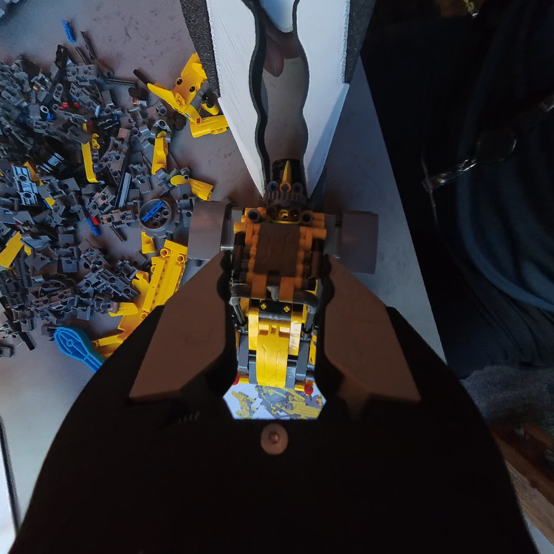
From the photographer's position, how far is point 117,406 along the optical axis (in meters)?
0.059

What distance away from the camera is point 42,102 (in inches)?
8.79

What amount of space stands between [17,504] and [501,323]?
615 millimetres

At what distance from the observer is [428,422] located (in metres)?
0.056

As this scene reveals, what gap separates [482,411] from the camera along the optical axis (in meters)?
0.897

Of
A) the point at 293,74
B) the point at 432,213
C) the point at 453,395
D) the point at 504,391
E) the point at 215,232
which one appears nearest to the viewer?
the point at 453,395

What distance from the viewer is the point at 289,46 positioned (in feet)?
0.503

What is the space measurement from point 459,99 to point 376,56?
0.387 feet

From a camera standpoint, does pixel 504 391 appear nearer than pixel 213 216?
No

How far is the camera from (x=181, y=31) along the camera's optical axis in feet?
0.695

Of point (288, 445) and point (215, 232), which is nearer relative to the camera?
point (288, 445)

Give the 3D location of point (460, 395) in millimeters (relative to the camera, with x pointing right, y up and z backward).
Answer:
(49, -32, -62)

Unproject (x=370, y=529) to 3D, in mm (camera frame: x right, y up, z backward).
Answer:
(16, -42, -39)

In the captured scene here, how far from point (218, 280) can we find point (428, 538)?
0.310 feet

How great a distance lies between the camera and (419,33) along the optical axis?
281 millimetres

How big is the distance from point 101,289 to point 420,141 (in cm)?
39.6

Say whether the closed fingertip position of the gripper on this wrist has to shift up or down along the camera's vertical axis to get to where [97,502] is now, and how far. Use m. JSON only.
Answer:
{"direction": "down", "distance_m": 0.055}

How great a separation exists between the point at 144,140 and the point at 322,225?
19.0 cm

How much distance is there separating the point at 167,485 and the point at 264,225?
0.377ft

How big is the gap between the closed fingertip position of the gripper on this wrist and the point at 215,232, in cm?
4.7

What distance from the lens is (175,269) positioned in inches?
8.43

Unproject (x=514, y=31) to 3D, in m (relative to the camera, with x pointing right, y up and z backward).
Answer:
(0.210, 0.218, -0.206)

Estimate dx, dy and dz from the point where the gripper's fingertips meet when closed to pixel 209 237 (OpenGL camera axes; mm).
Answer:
(-47, 13, -12)

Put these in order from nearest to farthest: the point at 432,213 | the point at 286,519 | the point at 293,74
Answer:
the point at 286,519
the point at 293,74
the point at 432,213

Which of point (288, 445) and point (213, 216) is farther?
point (213, 216)

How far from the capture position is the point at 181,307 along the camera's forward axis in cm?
9.1

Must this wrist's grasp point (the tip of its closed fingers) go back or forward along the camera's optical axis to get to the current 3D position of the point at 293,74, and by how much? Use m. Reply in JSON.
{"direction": "forward", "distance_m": 0.053}
